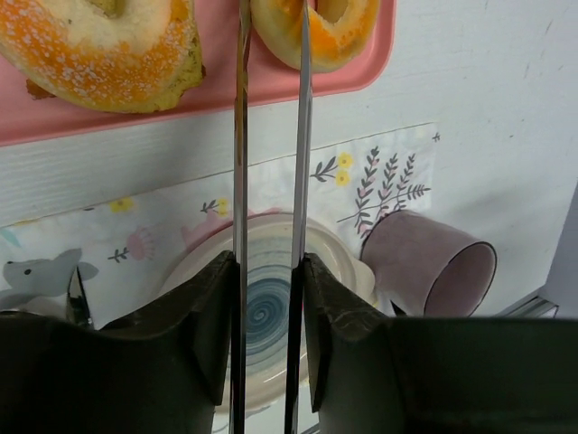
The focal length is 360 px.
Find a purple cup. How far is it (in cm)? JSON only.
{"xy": [432, 268], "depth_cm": 28.1}
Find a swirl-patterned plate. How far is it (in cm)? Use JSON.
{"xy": [269, 231], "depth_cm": 27.4}
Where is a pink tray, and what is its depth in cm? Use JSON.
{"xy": [29, 119], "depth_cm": 18.2}
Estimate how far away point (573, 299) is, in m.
0.65
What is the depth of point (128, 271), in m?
0.24
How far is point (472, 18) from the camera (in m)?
0.30
